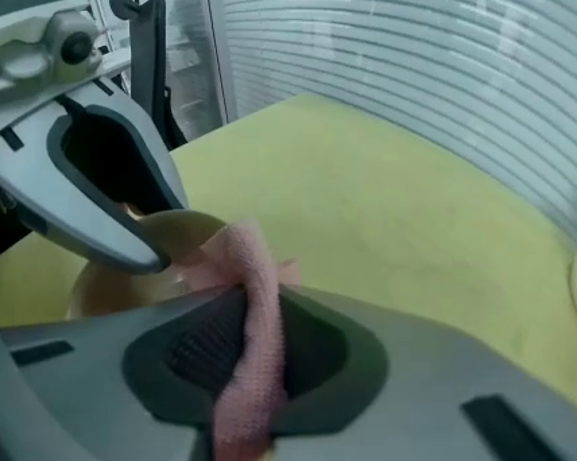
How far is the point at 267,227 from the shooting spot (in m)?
0.181

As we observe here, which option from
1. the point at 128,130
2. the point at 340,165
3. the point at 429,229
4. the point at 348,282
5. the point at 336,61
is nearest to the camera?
the point at 128,130

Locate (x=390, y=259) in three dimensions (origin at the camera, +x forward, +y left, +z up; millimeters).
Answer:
(167, -85, -26)

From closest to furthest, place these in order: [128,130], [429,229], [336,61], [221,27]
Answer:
[128,130]
[429,229]
[336,61]
[221,27]

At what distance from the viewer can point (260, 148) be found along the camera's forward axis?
242 millimetres

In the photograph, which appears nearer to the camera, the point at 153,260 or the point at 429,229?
the point at 153,260

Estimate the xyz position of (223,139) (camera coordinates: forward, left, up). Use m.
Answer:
(0.252, 0.090, 0.125)

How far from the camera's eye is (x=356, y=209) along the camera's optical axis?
0.638ft

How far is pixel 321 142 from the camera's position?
0.251 m

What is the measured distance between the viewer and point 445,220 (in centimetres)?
18.8

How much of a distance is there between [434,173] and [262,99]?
444 millimetres

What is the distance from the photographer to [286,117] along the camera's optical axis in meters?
0.283

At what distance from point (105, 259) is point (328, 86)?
0.410 meters

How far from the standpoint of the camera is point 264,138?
0.835 feet

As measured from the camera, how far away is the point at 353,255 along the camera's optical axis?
6.65 inches

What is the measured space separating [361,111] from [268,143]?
7.30 inches

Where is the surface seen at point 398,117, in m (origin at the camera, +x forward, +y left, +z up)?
(0.278, -0.182, 0.170)

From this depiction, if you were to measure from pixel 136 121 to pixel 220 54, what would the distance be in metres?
0.535

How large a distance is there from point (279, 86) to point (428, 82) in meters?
0.317

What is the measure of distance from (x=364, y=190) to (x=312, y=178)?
57 mm

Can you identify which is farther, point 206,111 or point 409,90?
point 206,111

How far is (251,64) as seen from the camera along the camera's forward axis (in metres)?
0.396

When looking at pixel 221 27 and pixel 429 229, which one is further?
pixel 221 27
